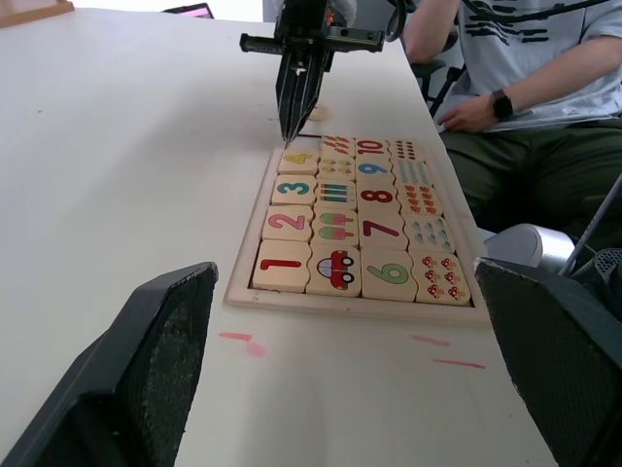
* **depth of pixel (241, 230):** 23.1 cm
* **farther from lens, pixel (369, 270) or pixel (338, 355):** pixel (369, 270)
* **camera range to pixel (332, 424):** 14.6 cm
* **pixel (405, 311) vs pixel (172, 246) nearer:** pixel (405, 311)
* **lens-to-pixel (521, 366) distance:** 8.1 cm
